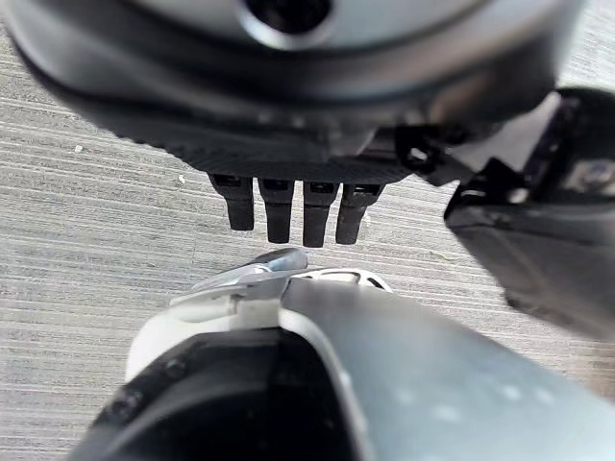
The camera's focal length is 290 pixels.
[request] What's the spatial distance between the surface at 120,130 and the surface at 474,208? Answer in a sentence.
[reply] I get 3.7 inches.
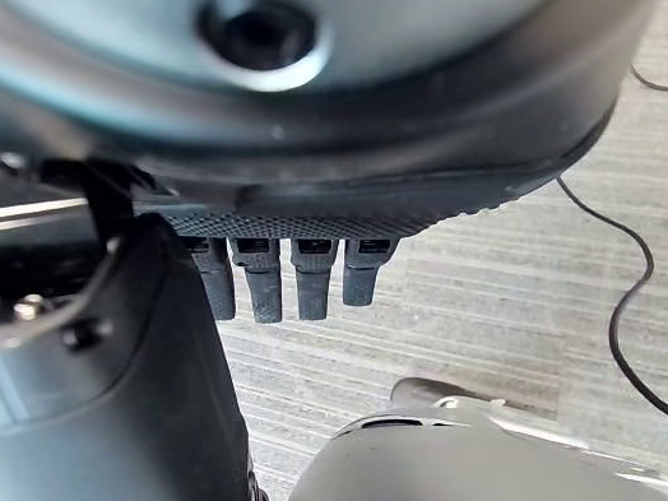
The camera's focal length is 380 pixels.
[request] What's the spatial distance between the surface at 275,232 and the surface at 662,68? Answer in a sentence.
[reply] I get 30.5 inches.
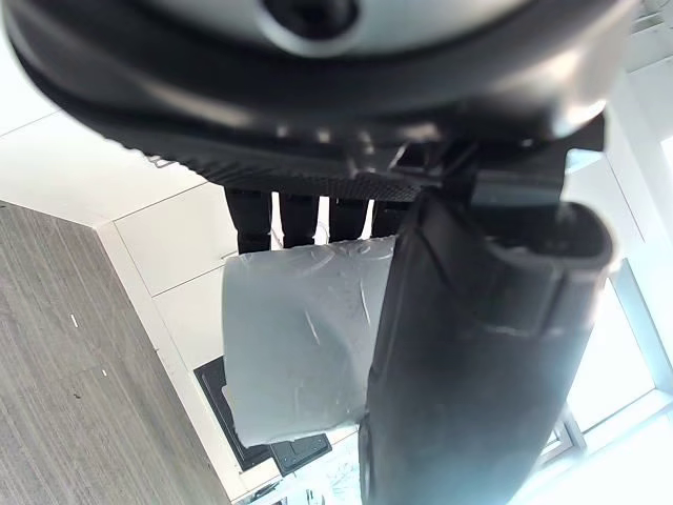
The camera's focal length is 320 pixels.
[request] What's the spatial distance between the surface at 269,404 and the surface at 287,269? Answer in a sentence.
[reply] I get 1.7 inches.
